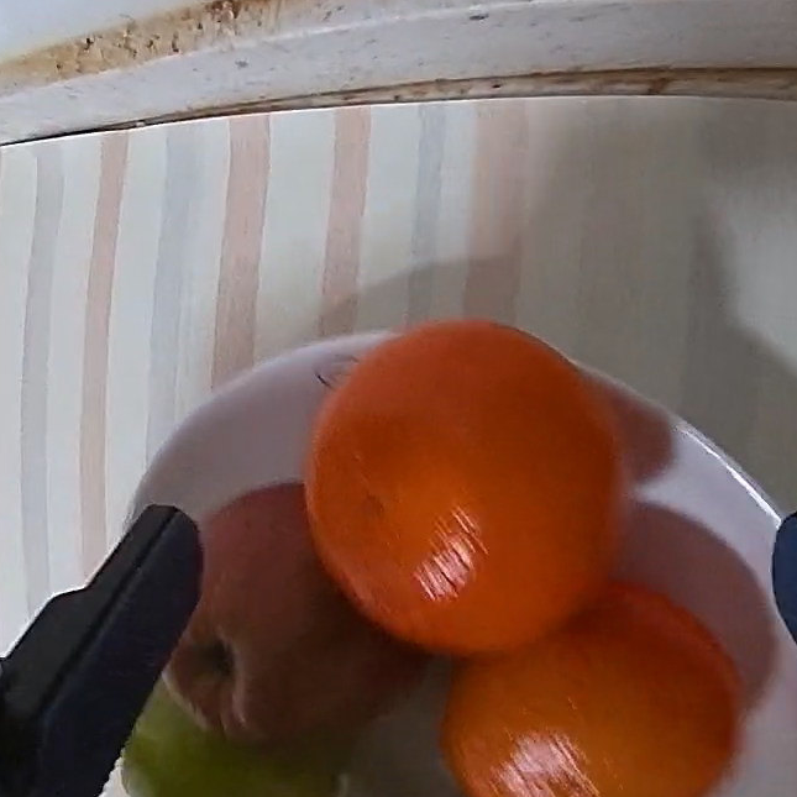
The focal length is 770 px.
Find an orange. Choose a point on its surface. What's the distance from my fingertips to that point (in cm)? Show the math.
Where the fingertips would meet: pixel (488, 517), depth ≈ 12.9 cm
Orange: pixel (465, 482), depth ≈ 11.8 cm
Forward = object depth − fingertip depth = 11.8 − 12.9 = -1.1 cm
Right of the fingertips ≈ -0.4 cm
Down from the fingertips ≈ -0.9 cm
Straight-line distance = √(forward² + right² + down²) = √((-1.1)² + (-0.4)² + (-0.9)²) = 1.5 cm
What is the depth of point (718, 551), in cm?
15.3
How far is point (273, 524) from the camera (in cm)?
15.8
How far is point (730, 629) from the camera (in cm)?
15.4
